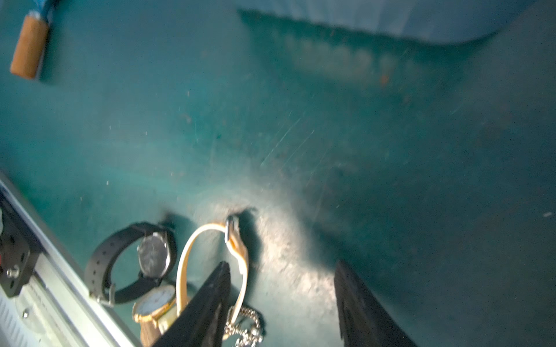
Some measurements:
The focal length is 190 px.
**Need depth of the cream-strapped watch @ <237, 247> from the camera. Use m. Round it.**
0.14 m

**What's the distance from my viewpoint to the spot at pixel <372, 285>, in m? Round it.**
0.13 m

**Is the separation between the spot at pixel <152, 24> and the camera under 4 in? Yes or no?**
no

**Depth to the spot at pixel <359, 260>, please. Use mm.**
134 mm

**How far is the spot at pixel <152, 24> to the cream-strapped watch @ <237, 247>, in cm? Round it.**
25 cm

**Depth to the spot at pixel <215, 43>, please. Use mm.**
190 mm

